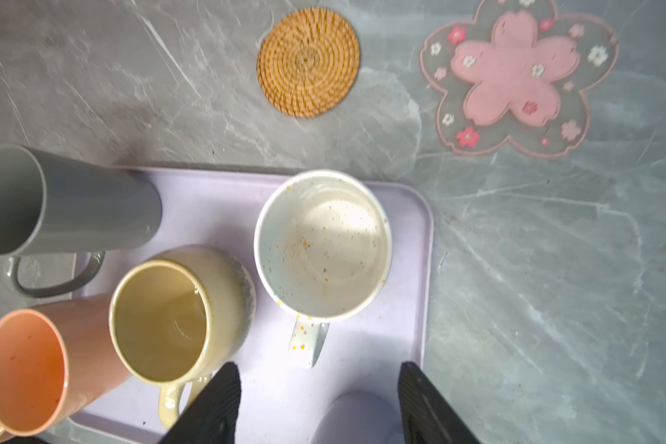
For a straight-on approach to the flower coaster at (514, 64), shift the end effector 174 mm to the right and 94 mm up.
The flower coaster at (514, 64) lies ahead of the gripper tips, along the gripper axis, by 219 mm.
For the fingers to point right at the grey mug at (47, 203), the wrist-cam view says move up.
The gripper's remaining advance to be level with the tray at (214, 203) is 209 mm.
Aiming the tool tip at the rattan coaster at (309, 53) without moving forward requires 13 mm to the left and 105 mm up.
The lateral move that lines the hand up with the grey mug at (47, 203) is 195 mm to the left.
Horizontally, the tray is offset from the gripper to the left.
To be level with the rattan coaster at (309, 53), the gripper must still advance 263 mm.
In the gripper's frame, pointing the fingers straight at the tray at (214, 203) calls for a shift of 115 mm to the left and 29 mm down.
